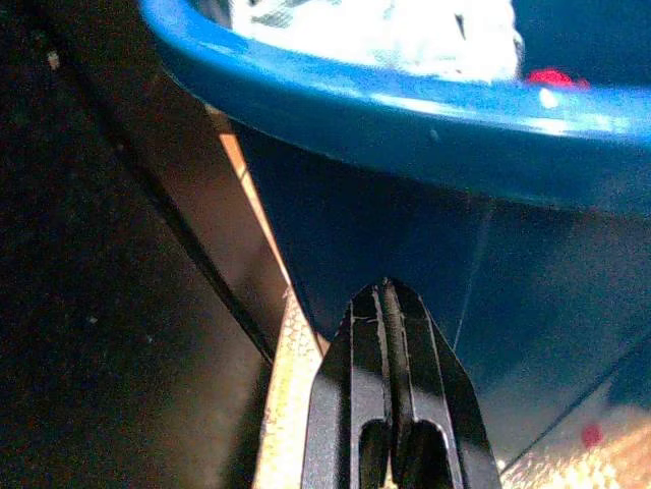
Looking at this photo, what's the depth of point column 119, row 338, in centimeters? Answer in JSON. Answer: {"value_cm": 24.2}
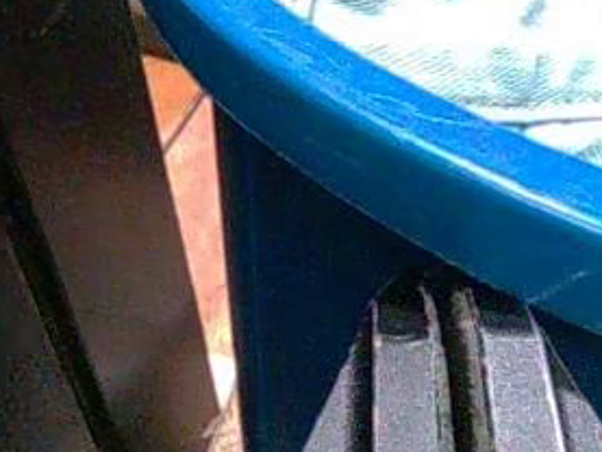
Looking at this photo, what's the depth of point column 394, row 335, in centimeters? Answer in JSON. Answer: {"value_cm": 9.4}
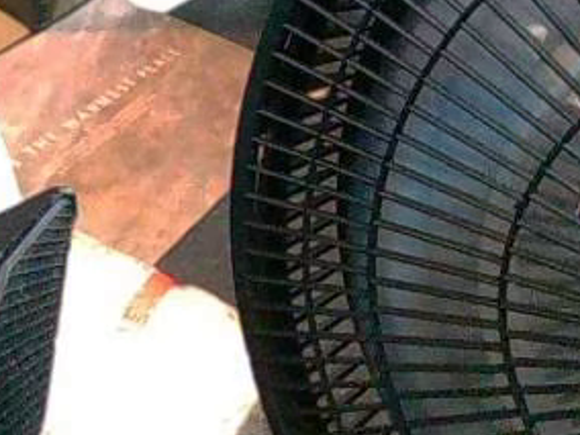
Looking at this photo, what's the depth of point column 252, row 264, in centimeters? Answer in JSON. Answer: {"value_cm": 27.2}
